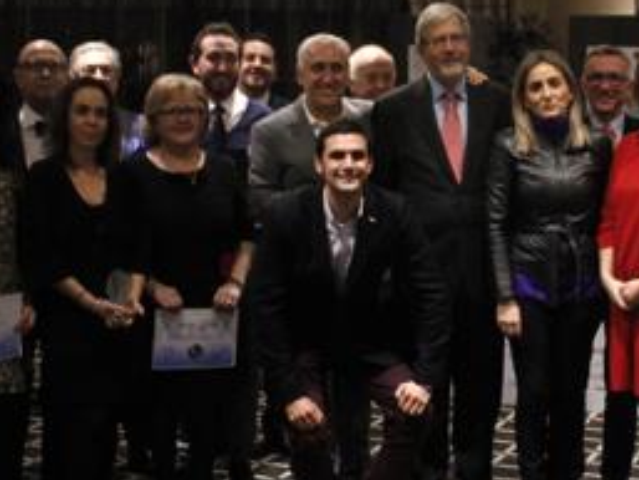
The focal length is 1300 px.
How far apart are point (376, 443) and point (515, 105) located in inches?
68.8

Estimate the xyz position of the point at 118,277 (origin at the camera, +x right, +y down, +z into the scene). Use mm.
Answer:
(-573, 106, 3834)

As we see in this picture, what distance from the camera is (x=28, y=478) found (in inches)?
190

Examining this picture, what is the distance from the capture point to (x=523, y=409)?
3816 mm

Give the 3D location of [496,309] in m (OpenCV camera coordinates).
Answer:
(0.53, 0.21, 3.87)

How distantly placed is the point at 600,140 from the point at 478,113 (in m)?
0.39

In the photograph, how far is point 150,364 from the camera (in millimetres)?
3939

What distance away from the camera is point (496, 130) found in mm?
3928

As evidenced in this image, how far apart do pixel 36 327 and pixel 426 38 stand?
143 centimetres

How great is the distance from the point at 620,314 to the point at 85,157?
5.22 ft

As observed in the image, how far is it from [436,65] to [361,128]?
311 millimetres

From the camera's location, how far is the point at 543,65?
374 centimetres

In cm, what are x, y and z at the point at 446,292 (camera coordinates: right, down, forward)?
(38, 16, 387)

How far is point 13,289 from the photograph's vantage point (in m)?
3.78

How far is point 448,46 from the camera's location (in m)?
3.91

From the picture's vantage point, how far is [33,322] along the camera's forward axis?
3863 millimetres

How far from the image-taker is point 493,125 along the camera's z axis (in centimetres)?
394

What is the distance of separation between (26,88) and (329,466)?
1.90m
